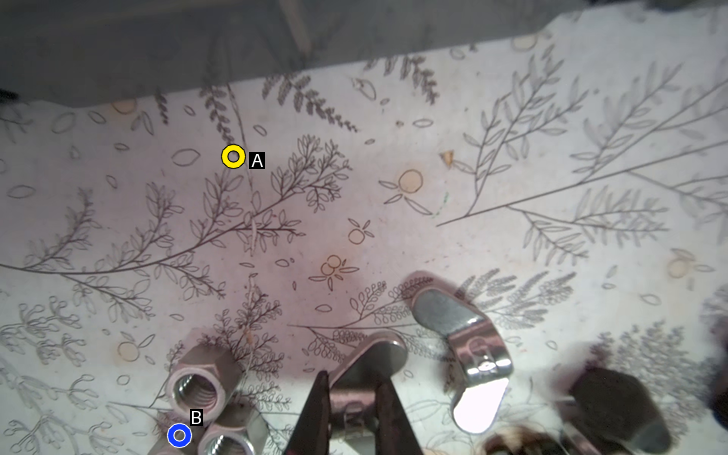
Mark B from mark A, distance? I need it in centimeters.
11.1 centimeters

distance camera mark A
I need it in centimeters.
9.4 centimeters

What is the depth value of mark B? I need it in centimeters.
10.8 centimeters

